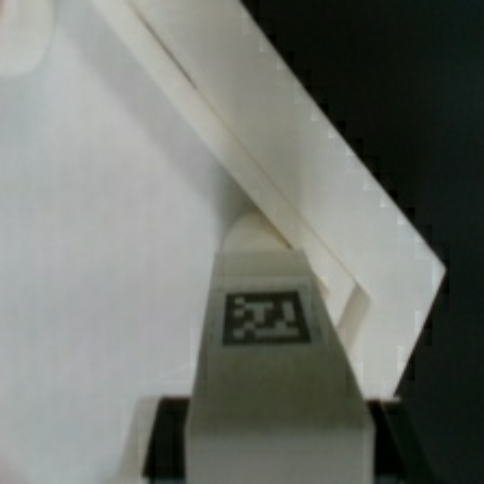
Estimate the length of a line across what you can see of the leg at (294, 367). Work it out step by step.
Physical size ≈ 3.1 cm
Edges: (199, 367), (351, 367)
Apparent size = 351 − 199 = 152 px
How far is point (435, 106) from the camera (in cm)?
14.2
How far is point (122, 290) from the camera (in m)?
0.148
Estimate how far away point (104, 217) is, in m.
0.143
